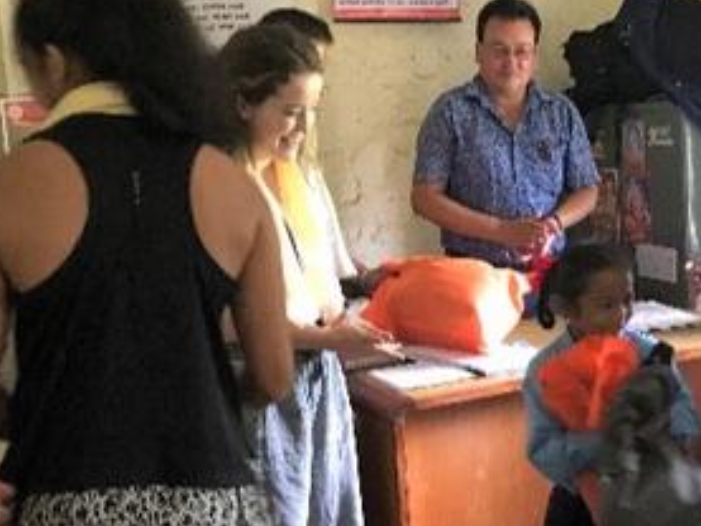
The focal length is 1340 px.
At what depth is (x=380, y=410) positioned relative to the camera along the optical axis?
2.94m

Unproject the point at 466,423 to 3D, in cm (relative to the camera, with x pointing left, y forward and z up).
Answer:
(-26, 304, -37)

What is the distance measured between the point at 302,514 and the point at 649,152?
165cm

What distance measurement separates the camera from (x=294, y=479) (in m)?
2.60

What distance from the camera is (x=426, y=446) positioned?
2993 mm

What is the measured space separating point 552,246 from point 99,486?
71.4 inches

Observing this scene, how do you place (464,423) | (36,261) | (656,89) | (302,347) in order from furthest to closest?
(656,89) → (464,423) → (302,347) → (36,261)

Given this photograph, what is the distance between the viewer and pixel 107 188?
1718 millimetres

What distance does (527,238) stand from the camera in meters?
3.28

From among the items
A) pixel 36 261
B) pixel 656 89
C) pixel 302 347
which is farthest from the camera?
pixel 656 89

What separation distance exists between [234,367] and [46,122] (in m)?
0.43

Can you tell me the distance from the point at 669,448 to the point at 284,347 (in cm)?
76

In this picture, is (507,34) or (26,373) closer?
(26,373)

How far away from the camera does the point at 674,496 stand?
7.44 feet

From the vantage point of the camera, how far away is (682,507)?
2273 mm

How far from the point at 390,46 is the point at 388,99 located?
155 mm

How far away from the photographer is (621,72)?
3.82 metres

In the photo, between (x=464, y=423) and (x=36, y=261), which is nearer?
(x=36, y=261)

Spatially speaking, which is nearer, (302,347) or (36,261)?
(36,261)

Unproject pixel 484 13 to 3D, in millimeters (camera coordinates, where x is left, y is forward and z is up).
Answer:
(-348, 3480, 646)

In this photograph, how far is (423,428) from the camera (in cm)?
297

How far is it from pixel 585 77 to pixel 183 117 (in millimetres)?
2363

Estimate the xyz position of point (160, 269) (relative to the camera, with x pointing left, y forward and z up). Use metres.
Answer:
(0.24, 1.74, -0.01)
